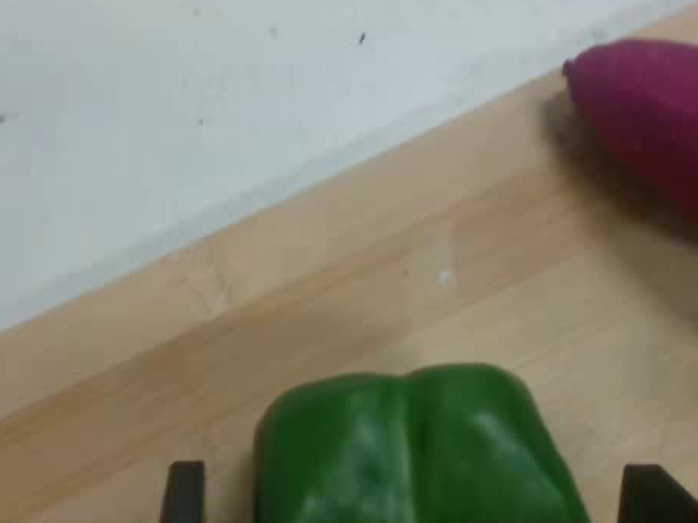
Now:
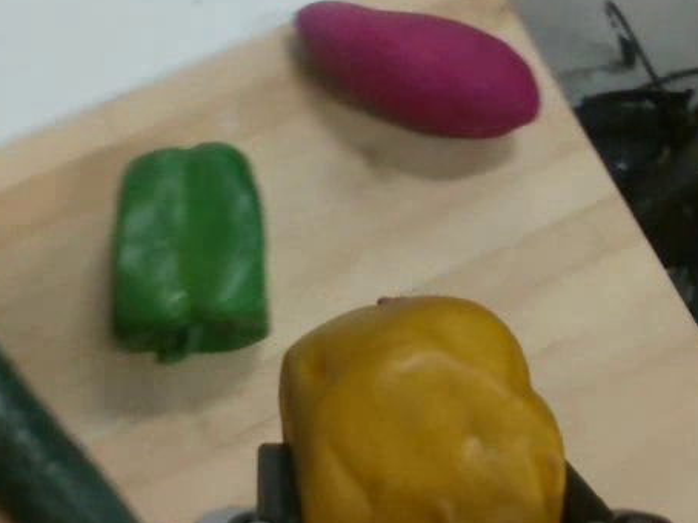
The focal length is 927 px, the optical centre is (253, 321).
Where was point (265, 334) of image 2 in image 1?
out of view
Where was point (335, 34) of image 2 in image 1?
[672, 109]
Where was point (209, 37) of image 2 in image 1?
[395, 111]
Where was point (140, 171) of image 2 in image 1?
[306, 421]
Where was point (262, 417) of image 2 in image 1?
out of view
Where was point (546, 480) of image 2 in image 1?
out of view
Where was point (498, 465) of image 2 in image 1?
out of view
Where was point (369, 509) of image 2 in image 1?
out of view
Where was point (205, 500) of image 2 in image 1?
out of view
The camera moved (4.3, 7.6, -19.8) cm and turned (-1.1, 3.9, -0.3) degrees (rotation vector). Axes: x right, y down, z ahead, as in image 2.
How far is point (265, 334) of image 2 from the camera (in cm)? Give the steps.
Same point in image 1: out of view, so can't triangulate
Depth: about 38.2 cm
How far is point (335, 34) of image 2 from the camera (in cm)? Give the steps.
Same point in image 1: (672, 109)
Lens distortion: small
Without the rotation = (672, 109) rotated by (1.1, -3.9, 0.3) degrees = (601, 98)
Disparity in x = 601 - 335 = 266 px
Pixels from centre = 601 - 253 = 348 px
Depth = (focal length * move right - pixels from centre * move ahead) / disparity = (927 * 4.3 - 348 * (-19.8)) / 266 = (3986.1 - (-6890.4)) / 266 = 10876.5 / 266 = 40.9 cm
